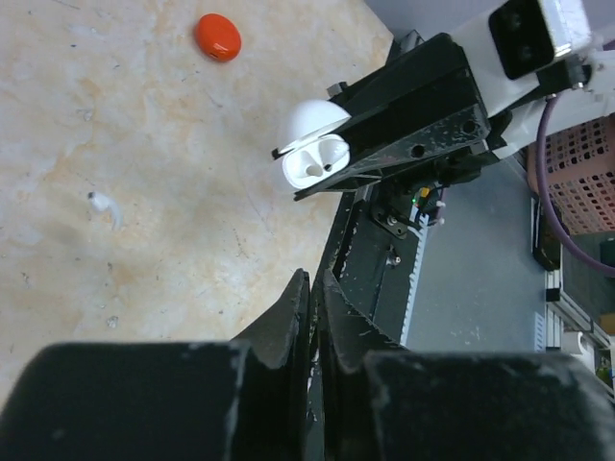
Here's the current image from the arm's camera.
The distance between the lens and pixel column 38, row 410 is 31mm.
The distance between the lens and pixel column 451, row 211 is 617mm.
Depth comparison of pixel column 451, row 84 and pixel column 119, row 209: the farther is pixel column 119, row 209.
